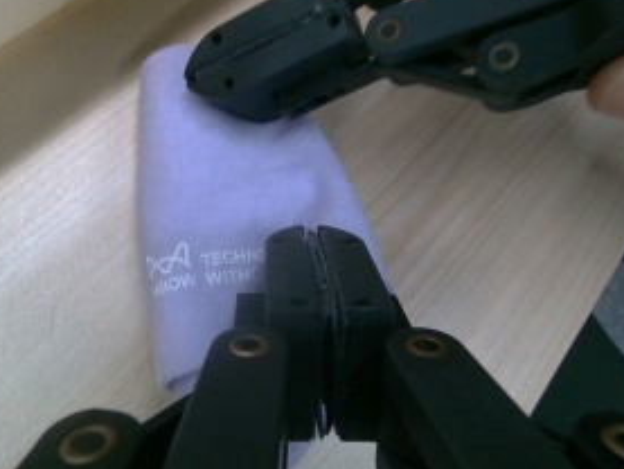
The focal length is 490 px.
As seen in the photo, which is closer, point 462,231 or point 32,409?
point 32,409

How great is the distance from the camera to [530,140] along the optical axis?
0.190m

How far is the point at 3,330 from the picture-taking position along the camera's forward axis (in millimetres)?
111

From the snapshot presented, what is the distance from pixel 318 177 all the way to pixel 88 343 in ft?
0.233

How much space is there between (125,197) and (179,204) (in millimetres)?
41

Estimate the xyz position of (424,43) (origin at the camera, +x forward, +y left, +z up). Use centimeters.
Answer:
(9.7, -2.1, 3.7)

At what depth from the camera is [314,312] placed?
0.238 ft

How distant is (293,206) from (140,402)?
2.54 inches

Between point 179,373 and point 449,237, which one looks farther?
point 449,237

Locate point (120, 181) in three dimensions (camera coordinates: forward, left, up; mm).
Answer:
(129, 53, 15)

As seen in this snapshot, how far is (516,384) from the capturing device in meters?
0.164

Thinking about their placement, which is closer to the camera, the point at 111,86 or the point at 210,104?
the point at 210,104

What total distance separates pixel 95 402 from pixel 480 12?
0.395 feet

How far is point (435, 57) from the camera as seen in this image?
10.1cm

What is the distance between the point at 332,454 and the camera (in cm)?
13.6

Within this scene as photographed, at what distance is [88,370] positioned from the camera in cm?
11.7

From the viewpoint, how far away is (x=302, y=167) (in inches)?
4.23

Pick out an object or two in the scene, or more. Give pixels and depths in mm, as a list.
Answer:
- cloth [237,204]: 100 mm
